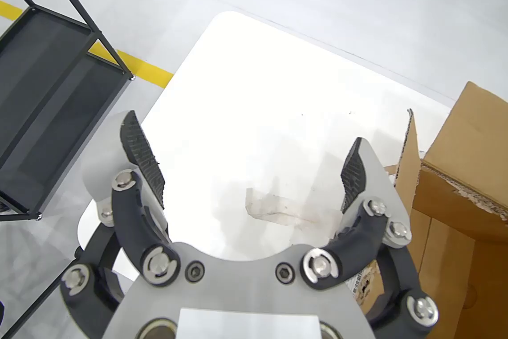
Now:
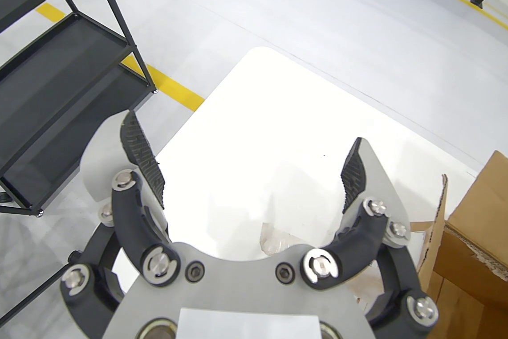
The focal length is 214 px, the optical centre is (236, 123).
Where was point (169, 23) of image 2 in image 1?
[136, 4]
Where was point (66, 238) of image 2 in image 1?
[69, 235]
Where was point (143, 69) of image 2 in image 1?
[114, 56]
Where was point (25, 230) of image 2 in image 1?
[28, 234]
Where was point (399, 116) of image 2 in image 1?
[382, 69]
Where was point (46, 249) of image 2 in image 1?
[51, 249]
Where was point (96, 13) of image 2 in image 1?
[53, 3]
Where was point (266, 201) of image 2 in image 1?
[248, 167]
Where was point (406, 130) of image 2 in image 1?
[383, 79]
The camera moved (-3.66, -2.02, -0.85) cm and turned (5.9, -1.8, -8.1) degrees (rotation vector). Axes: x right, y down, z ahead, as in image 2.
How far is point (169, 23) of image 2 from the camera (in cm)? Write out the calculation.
Match in image 1: (136, 4)
Lens distortion: small
With the camera's turn undone = (136, 4) rotated by (-5.9, 1.8, 8.1) degrees = (164, 21)
Parallax in x = 164 − 169 = -5 px, too small to triangulate
Depth ≈ 137.1 cm
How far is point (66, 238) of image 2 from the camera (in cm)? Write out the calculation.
Match in image 1: (69, 235)
Lens distortion: too large to triangulate
Depth ≈ 85.5 cm
